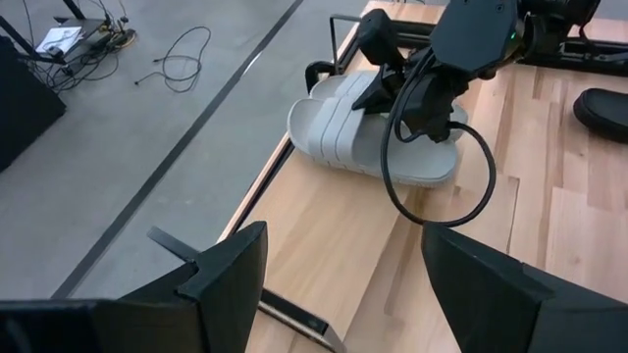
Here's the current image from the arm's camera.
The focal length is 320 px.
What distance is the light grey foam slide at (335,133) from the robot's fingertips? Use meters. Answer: Approx. 0.373 m.
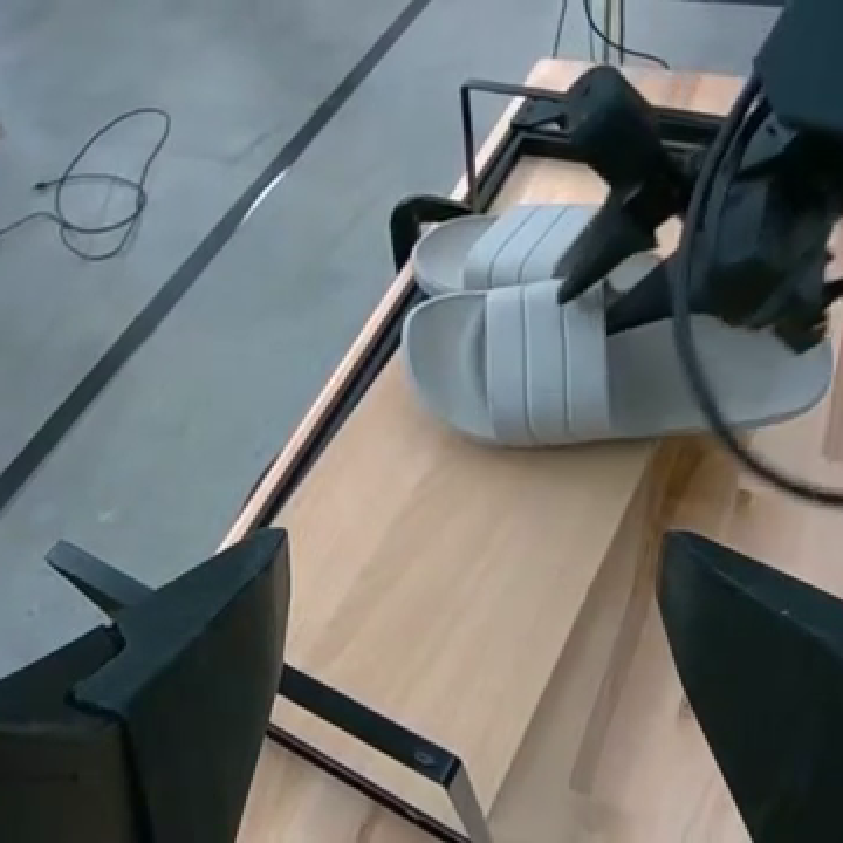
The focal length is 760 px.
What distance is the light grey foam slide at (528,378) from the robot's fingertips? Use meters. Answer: Approx. 0.366 m.
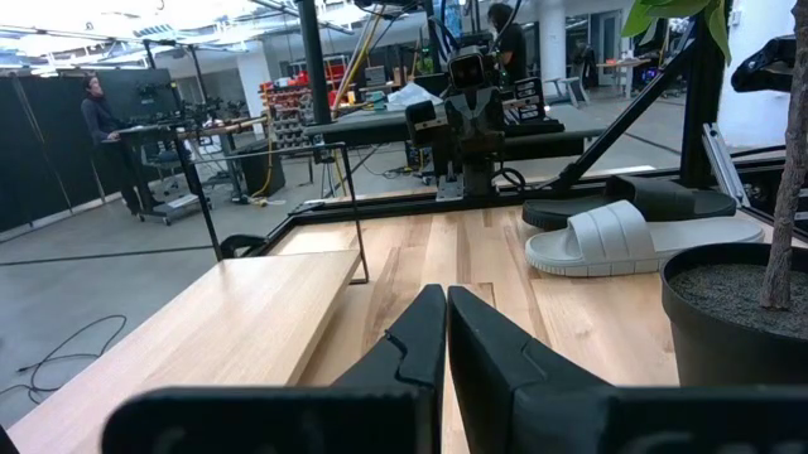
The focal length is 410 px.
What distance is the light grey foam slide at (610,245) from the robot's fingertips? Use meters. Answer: Approx. 0.407 m.
